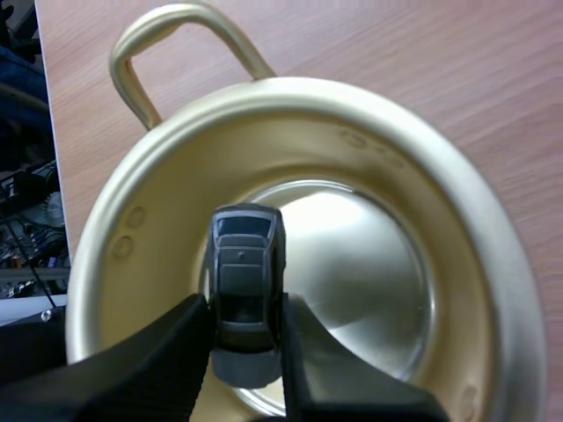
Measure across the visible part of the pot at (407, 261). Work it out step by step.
Real size ≈ 14.7 cm
Edges: (109, 179), (518, 241)
Size in the image = √((518 − 109)² + (241 − 179)²) = 414 px
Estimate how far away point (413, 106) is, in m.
0.169
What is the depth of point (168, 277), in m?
0.181
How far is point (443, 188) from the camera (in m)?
0.099
